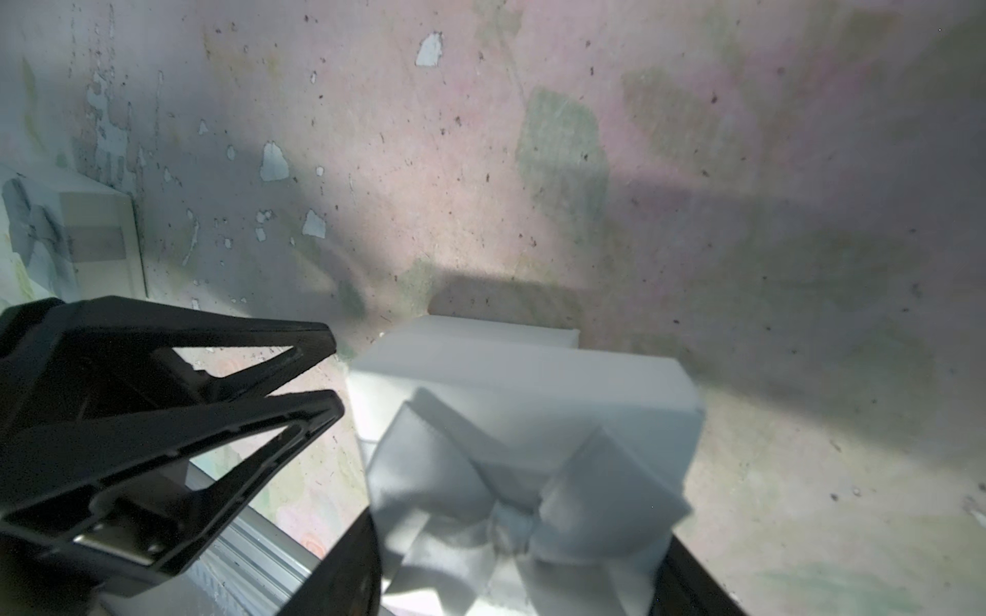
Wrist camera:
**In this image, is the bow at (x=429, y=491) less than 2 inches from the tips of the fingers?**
yes

